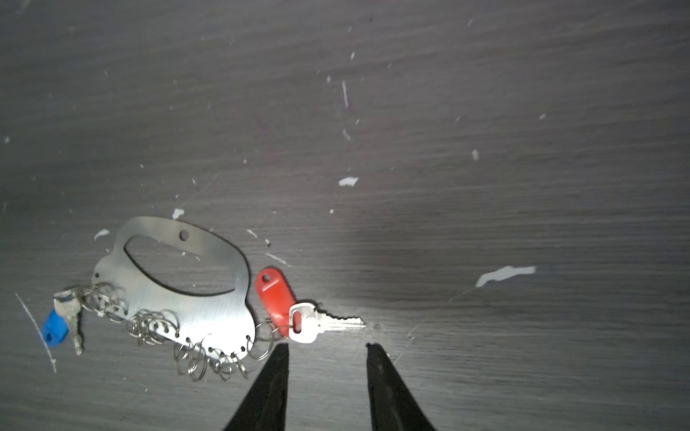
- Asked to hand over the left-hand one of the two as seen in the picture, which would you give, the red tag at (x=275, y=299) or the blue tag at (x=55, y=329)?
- The blue tag.
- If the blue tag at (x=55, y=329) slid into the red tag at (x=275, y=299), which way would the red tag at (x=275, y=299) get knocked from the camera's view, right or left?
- Right.
